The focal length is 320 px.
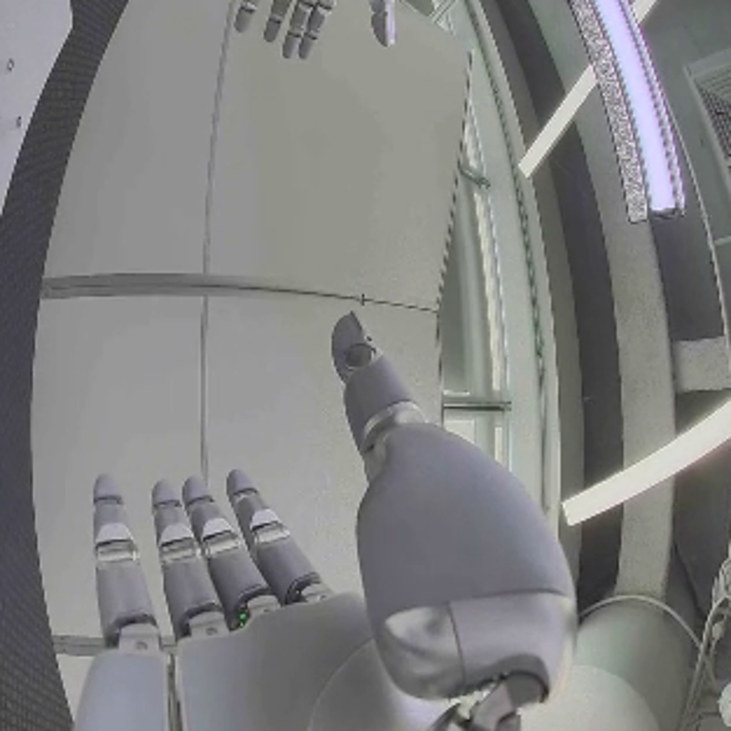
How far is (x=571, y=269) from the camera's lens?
185.2cm

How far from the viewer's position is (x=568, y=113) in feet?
4.10

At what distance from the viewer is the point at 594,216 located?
1740 millimetres

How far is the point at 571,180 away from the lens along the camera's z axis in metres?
1.85

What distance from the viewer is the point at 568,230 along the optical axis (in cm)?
186.8
